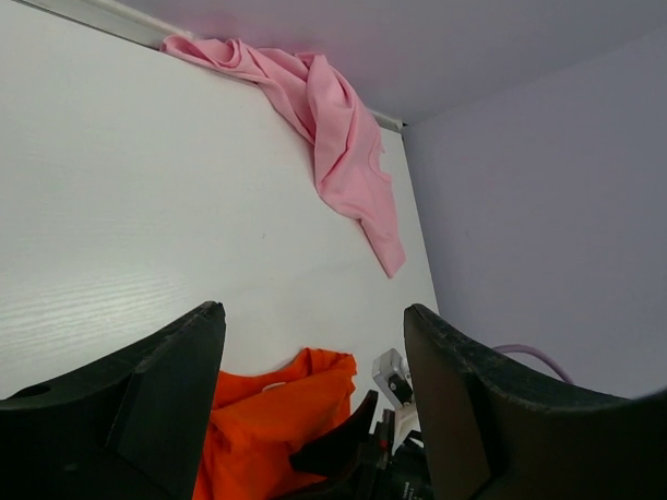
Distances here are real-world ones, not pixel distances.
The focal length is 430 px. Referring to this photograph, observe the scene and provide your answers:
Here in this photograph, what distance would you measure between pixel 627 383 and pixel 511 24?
61.5cm

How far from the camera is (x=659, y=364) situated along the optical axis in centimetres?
69.7

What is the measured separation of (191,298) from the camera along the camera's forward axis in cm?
39.7

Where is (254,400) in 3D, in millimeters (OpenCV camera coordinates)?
(-74, 142, 398)

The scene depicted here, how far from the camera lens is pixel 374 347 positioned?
0.641 meters

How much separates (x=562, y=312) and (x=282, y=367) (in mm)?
566

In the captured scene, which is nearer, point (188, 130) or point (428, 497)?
point (428, 497)

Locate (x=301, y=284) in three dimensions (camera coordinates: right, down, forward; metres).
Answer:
(-0.039, 0.043, 0.531)

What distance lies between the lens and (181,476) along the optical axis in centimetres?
10.3

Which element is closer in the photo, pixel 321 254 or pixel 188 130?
pixel 188 130

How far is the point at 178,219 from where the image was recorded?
404mm

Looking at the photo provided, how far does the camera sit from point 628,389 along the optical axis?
72.6 cm

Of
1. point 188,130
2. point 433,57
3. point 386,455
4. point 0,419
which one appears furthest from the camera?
point 433,57

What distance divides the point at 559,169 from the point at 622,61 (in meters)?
0.191

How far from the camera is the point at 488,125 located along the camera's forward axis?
0.835 m

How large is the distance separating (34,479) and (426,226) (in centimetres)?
89.8

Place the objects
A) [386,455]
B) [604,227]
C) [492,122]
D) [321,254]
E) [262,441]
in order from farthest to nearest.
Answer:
[492,122] → [604,227] → [321,254] → [262,441] → [386,455]

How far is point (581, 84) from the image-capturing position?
742 millimetres

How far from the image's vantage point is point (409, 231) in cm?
82.2

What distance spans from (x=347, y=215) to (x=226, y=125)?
0.775 ft

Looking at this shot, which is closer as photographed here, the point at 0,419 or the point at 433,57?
the point at 0,419

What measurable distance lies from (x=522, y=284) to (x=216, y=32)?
673 millimetres

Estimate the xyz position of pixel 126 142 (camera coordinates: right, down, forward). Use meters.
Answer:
(-0.183, -0.095, 0.376)
